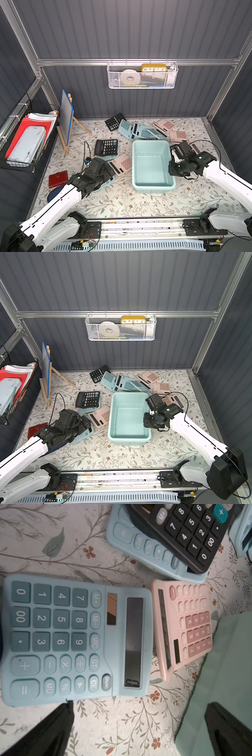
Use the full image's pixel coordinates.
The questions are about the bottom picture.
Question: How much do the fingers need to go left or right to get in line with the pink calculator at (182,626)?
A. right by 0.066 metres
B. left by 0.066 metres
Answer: A.

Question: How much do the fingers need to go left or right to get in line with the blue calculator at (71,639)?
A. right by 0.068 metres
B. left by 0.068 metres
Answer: B.

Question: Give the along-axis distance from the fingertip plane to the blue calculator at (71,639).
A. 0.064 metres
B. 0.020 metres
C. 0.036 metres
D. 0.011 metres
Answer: A.

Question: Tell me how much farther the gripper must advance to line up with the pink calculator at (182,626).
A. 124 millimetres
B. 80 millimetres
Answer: A.

